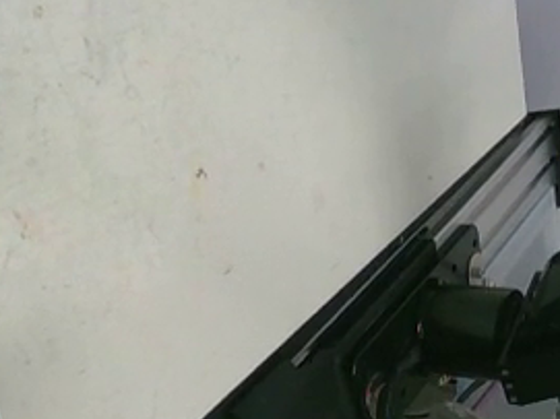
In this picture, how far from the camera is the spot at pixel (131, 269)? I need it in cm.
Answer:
33.9 cm
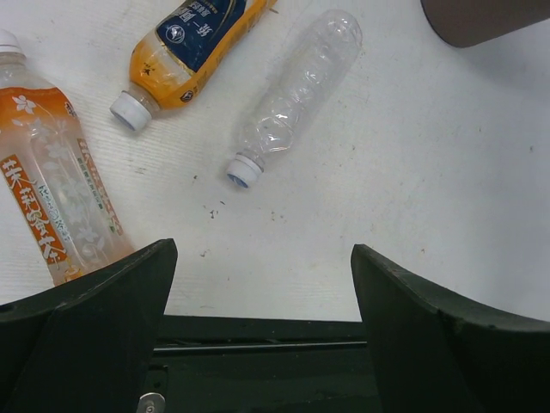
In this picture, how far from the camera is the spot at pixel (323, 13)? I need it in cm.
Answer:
37.6 cm
